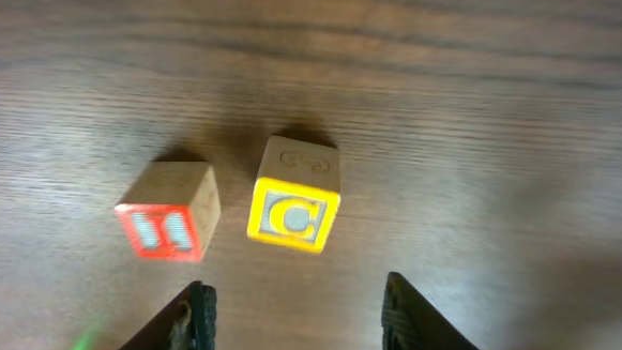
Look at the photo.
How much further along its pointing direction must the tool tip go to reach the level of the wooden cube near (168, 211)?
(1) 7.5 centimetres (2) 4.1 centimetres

2

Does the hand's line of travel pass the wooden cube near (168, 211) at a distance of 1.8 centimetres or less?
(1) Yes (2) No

2

